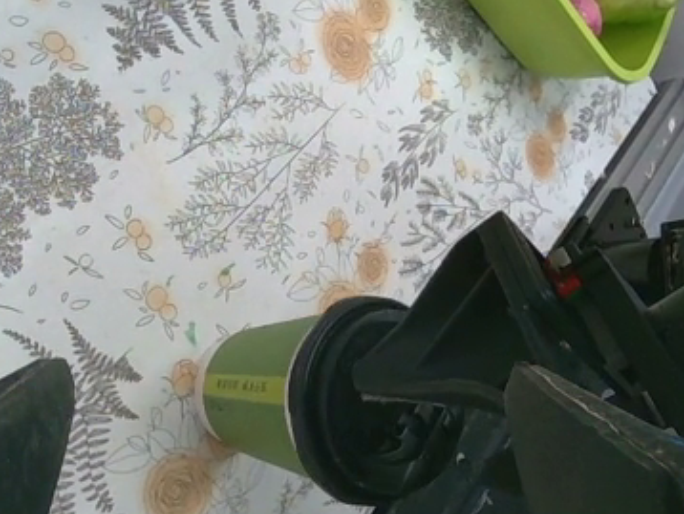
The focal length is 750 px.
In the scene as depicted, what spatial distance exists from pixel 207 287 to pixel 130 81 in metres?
0.113

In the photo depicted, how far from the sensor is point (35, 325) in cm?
33.3

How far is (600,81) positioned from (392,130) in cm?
29.7

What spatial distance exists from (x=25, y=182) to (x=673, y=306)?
271 millimetres

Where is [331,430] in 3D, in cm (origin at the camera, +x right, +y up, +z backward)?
(-0.4, -6.9, -29.5)

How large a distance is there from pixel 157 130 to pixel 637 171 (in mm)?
524

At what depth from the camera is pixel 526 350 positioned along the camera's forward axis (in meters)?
0.237

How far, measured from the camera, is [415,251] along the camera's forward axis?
0.514 metres

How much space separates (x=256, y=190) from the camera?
427 millimetres

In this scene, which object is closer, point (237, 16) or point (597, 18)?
point (237, 16)

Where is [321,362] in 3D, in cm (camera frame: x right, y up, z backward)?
(-0.8, -4.2, -30.1)

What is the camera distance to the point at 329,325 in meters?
0.308

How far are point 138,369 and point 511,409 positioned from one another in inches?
9.92

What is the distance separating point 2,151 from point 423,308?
201 millimetres

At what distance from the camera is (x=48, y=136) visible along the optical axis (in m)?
0.346

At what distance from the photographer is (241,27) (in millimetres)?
430

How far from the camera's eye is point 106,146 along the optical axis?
1.198 feet

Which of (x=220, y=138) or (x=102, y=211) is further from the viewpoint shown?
(x=220, y=138)

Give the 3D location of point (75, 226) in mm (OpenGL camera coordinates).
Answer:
(-127, 15, -351)

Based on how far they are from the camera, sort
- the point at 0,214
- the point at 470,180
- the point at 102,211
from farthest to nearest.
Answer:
the point at 470,180, the point at 102,211, the point at 0,214

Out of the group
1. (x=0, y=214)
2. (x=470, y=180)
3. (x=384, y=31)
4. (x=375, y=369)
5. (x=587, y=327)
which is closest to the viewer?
(x=587, y=327)

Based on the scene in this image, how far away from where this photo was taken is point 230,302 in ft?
1.334

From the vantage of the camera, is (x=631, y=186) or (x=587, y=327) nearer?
(x=587, y=327)
